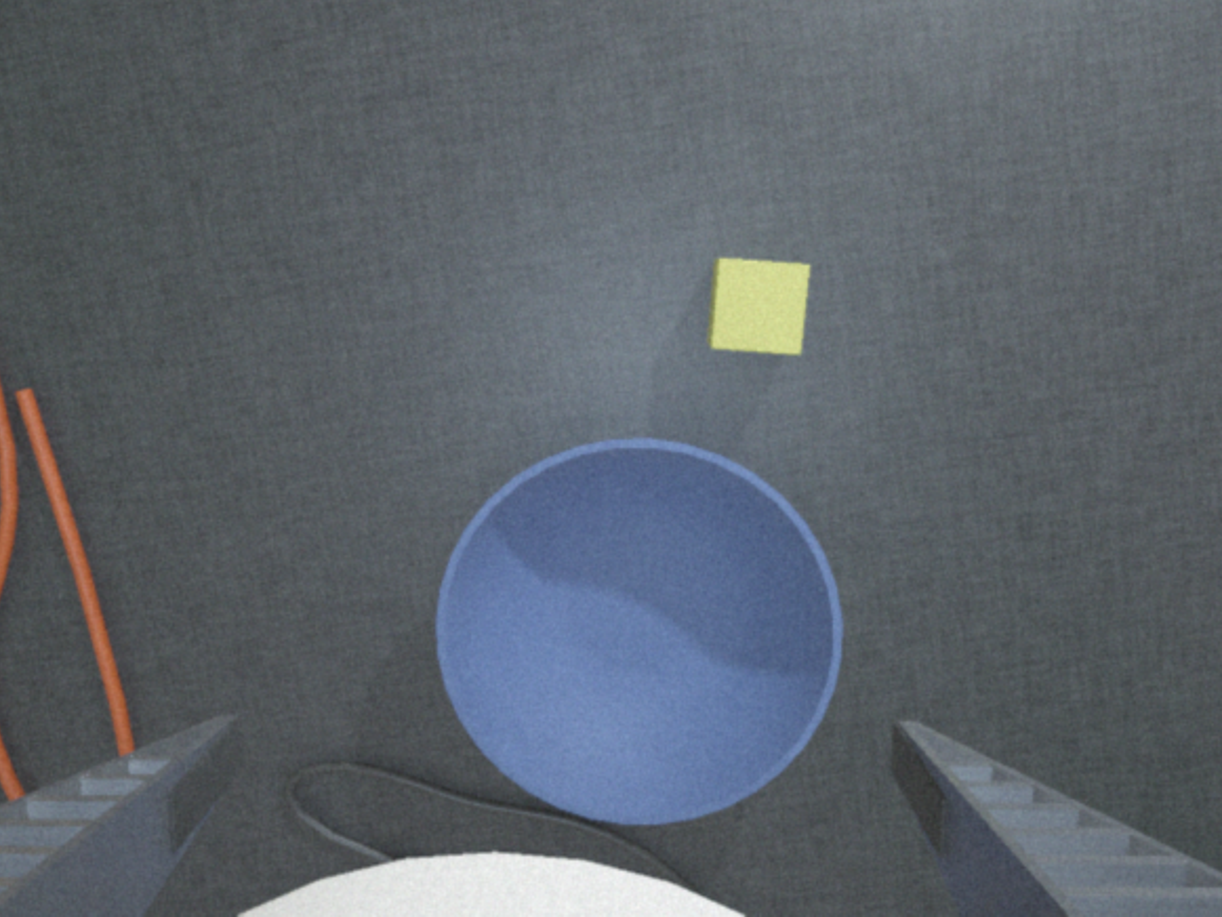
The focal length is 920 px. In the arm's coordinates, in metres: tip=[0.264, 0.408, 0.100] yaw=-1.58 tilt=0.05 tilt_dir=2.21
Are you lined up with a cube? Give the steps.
Cube: pixel (758, 306)
Going straight down, the gripper lands at: (618, 482)
Offset right in the image ≈ 0.047 m
Offset up in the image ≈ 0.066 m
Image right, in the arm's axes = (cos(yaw), sin(yaw)) = (cos(-1.58), sin(-1.58)) = (-0.009, -1.000)
Image up, in the arm's axes = (-sin(yaw), cos(yaw)) = (1.000, -0.009)
Move = offset right × image right + offset up × image up = 0.047 × (-0.009, -1.000) + 0.066 × (1.000, -0.009) = (0.066, -0.048) m
Goal = tip + move = (0.264, 0.408) + (0.066, -0.048) = (0.330, 0.360) m
Distance to move = √(0.066² + (-0.048)²) = 0.082 m
Lined up (within 0.02 m)? 0.082 ≥ 0.02, so no
